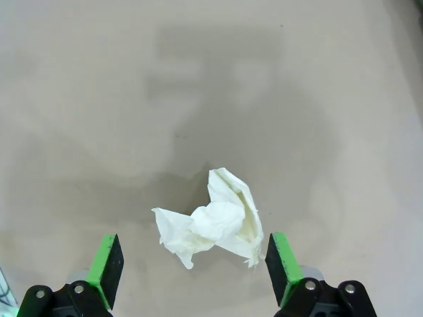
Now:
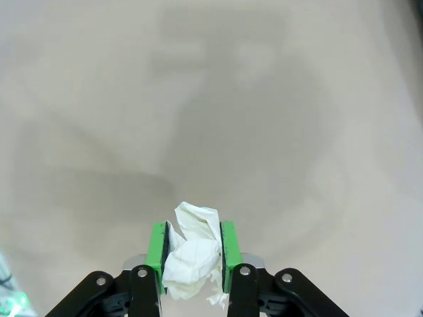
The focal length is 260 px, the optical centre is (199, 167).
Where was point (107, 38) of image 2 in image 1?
[123, 50]
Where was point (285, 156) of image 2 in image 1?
[302, 177]
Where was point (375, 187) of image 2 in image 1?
[388, 206]
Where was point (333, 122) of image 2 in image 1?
[350, 142]
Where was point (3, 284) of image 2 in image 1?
[0, 299]
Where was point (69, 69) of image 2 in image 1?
[81, 82]
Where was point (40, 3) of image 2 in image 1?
[52, 11]
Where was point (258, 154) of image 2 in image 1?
[276, 175]
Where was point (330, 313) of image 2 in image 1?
on the gripper
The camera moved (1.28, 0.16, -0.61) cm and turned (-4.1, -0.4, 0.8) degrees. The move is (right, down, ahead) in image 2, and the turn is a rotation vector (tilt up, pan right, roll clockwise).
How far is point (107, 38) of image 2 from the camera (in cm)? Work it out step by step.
In image 1: (123, 50)
Lens distortion: too large to triangulate
Depth: about 14.9 cm
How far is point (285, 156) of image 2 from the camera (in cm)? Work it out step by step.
In image 1: (302, 177)
Lens distortion: too large to triangulate
Depth: about 17.7 cm
